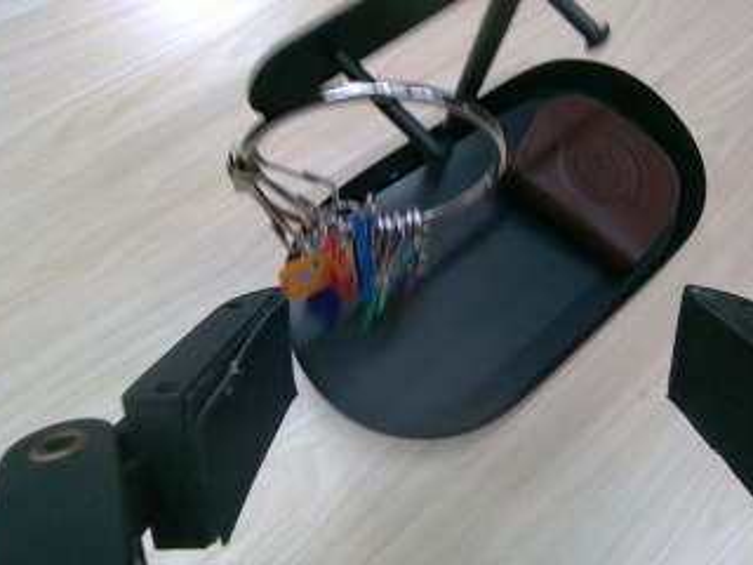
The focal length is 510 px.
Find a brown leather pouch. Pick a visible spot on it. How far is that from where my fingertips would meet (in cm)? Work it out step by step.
Where the fingertips would meet: pixel (476, 316), depth: about 11.4 cm
Brown leather pouch: pixel (594, 175), depth: about 31.3 cm
Forward = object depth - fingertip depth = 31.3 - 11.4 = 19.9 cm
Right of the fingertips: about 8.9 cm
Down from the fingertips: about -7.3 cm
Distance = sqrt(forward^2 + right^2 + down^2) = sqrt(19.9^2 + 8.9^2 + (-7.3)^2) = 23.0 cm
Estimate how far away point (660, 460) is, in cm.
29.9
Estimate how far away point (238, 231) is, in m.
0.30
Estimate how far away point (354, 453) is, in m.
0.27
